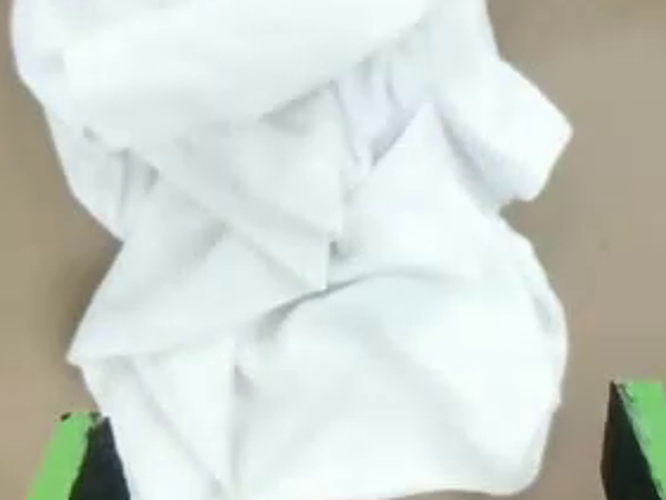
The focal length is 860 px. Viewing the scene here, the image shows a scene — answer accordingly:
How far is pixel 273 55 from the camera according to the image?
312 mm

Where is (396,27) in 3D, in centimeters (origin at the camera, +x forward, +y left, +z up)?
(32.0, -2.4, 8.5)

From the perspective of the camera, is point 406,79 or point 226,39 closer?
point 226,39

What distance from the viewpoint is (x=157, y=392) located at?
372 mm

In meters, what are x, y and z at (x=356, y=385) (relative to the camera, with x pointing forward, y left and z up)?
(0.380, -0.010, -0.060)

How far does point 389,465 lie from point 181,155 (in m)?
0.171

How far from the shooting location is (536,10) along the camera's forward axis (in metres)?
0.396

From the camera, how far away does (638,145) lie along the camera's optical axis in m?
0.407

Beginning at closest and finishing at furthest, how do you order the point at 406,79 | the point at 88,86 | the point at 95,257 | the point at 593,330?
1. the point at 88,86
2. the point at 406,79
3. the point at 95,257
4. the point at 593,330

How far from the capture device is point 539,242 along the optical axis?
1.317ft

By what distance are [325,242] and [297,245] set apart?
12mm

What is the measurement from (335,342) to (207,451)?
76 mm

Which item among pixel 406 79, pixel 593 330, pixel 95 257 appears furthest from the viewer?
pixel 593 330

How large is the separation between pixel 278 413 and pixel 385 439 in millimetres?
50

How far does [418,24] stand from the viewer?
33.1 centimetres

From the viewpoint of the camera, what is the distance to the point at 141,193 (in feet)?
1.168

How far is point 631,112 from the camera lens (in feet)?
1.332

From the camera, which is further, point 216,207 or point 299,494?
point 299,494

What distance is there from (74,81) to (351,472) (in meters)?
0.210

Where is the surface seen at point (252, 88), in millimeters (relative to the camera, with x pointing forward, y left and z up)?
(312, 30, 59)

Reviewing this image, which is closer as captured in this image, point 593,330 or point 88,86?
point 88,86

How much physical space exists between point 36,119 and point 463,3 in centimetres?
19.4

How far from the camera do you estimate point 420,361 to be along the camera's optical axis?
15.04 inches
